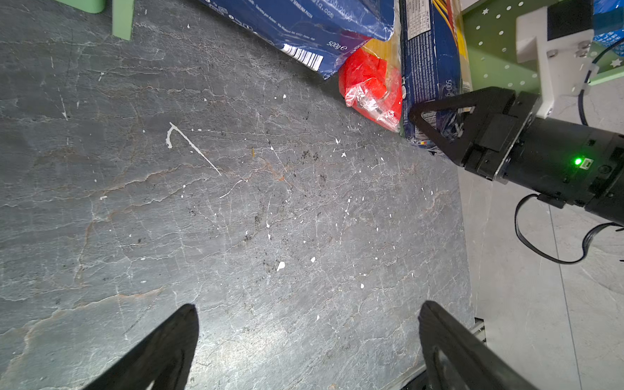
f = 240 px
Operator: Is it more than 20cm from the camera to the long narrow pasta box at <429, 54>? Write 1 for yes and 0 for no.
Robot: 1
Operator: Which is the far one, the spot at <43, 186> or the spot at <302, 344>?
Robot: The more distant is the spot at <302, 344>.
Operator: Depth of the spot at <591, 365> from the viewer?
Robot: Roughly 54.9cm from the viewpoint.
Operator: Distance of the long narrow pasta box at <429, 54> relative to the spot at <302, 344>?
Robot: I get 35.4cm.
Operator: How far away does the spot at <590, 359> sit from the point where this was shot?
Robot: Approximately 55.0cm.
